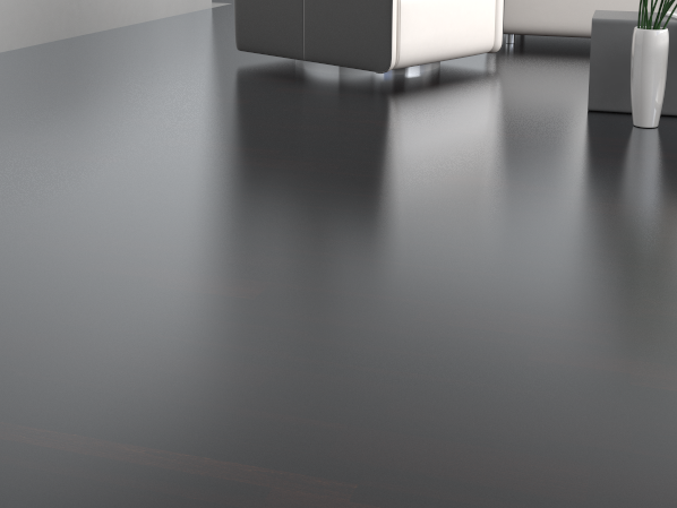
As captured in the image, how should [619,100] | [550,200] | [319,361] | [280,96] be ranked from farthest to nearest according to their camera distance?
[280,96] → [619,100] → [550,200] → [319,361]

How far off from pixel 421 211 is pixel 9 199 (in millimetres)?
938

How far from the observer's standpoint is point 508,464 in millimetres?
1284

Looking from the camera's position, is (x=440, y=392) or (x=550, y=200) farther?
(x=550, y=200)

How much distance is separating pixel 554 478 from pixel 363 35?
269cm

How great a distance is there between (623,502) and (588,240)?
928 millimetres

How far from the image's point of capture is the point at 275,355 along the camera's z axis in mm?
1571

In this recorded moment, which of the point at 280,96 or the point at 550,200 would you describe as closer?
the point at 550,200

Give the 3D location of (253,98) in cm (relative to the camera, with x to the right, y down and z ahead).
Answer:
(-30, -54, 347)

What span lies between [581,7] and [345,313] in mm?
3355

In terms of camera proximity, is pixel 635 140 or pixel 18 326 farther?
pixel 635 140

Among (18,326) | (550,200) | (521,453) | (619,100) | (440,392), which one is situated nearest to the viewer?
(521,453)

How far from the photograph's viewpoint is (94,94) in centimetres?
353

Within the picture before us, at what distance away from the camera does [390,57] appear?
3660 millimetres

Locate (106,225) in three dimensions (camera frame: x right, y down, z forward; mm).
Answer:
(-486, -63, 2156)

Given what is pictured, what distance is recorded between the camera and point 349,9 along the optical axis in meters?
3.73

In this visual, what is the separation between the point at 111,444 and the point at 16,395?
20cm

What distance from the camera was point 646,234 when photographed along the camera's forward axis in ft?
6.87

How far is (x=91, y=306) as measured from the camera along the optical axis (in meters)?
1.75

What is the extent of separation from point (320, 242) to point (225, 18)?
401 cm

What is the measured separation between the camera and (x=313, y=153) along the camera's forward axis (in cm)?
274

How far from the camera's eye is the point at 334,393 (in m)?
1.46

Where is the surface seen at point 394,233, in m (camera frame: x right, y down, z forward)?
(0.12, -0.04, 2.10)
